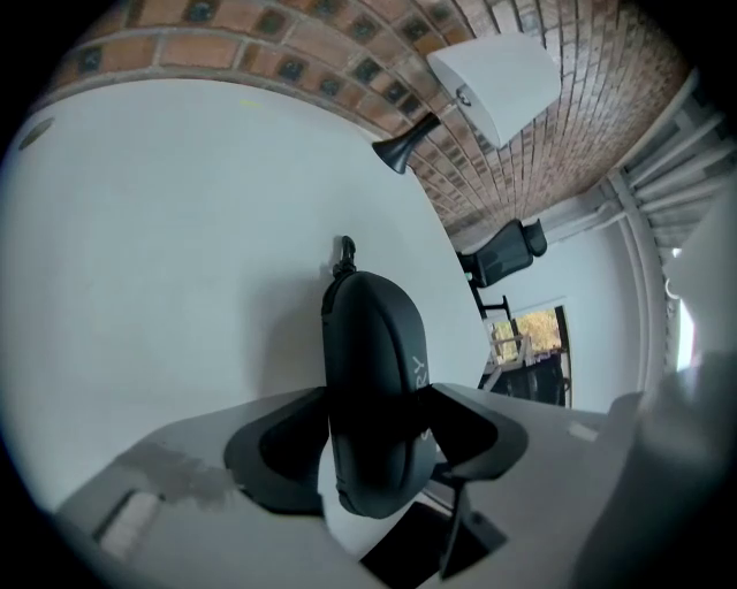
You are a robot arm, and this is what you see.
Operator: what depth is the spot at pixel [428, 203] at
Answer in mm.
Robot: 375 mm
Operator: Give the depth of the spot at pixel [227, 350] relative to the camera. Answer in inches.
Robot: 3.2 in
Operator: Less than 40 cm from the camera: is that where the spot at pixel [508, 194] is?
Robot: no
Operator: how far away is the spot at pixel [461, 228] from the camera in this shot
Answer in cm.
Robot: 132.2 cm
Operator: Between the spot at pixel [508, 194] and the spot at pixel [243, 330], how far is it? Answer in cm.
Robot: 146.7 cm
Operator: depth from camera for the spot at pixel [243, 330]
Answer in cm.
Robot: 9.1 cm
